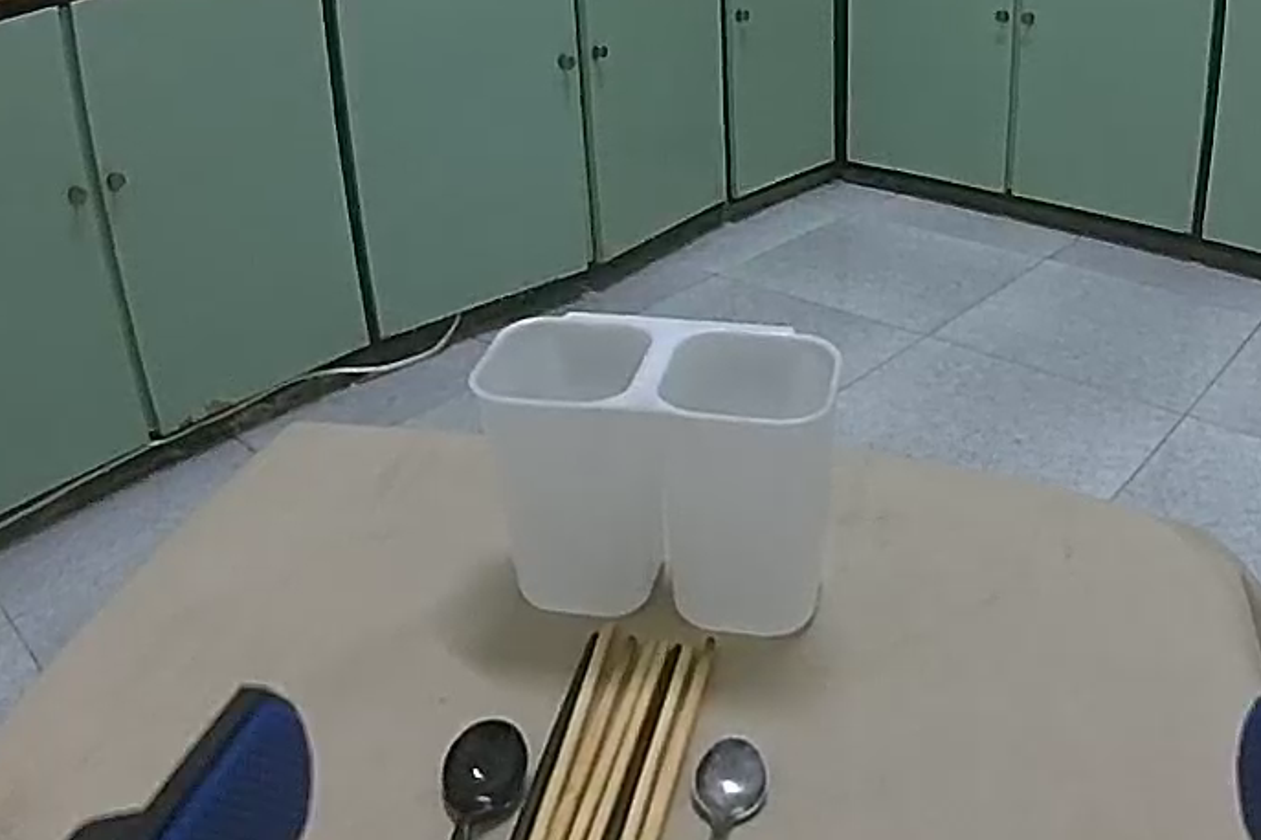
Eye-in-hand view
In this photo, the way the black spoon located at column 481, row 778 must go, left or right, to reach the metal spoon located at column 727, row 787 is right.
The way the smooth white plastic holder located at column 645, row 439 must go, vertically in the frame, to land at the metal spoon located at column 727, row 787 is down.
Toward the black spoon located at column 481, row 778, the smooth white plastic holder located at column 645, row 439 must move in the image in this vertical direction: down.
